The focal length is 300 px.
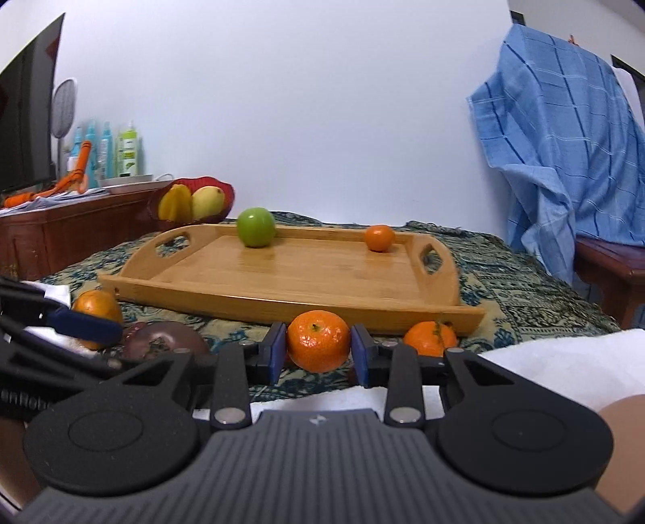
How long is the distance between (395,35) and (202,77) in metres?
0.61

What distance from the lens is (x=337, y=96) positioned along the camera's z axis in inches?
29.72

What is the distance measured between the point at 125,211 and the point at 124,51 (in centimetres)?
77.8

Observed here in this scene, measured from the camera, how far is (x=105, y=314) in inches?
7.82

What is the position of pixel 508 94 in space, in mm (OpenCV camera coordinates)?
(521, -447, 618)

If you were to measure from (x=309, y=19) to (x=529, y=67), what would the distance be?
0.64m

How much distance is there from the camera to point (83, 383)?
0.256 ft

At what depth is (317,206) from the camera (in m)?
0.84

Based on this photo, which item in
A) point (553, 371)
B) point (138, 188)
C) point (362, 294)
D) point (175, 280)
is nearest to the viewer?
point (553, 371)

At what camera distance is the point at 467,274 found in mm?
359

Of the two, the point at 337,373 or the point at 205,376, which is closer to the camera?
the point at 205,376

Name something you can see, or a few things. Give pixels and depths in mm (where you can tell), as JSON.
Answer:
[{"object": "plain white wall", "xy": [301, 101], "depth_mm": 773}, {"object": "mandarin", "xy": [318, 340], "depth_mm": 131}, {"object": "dark screen", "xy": [28, 115]}, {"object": "patterned cloth", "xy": [523, 290], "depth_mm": 315}, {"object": "blue checked cloth", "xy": [564, 132]}, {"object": "green apple", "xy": [256, 225], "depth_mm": 418}]

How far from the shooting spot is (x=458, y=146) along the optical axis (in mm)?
737

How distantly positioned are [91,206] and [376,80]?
2.558 feet

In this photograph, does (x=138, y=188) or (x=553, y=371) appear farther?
(x=138, y=188)

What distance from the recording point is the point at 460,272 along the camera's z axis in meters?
0.36

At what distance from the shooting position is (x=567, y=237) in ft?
1.57

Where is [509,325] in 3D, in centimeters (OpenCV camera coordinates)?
(17.8, 6.4, 23.6)
